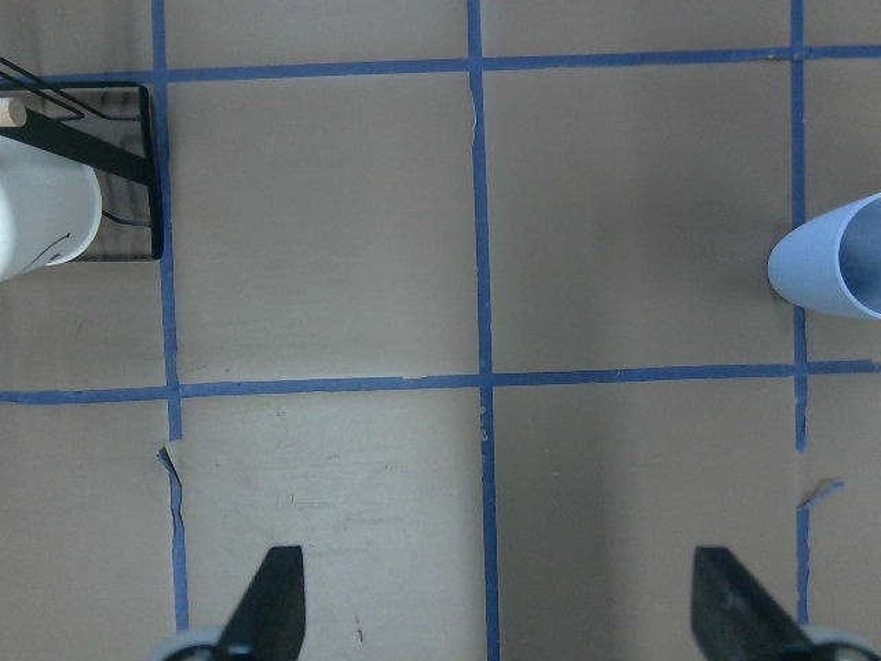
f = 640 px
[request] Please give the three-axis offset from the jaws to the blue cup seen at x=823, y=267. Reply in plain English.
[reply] For the tool tip to get to the blue cup seen at x=823, y=267, move it 221mm to the right, 71mm up and 246mm forward.
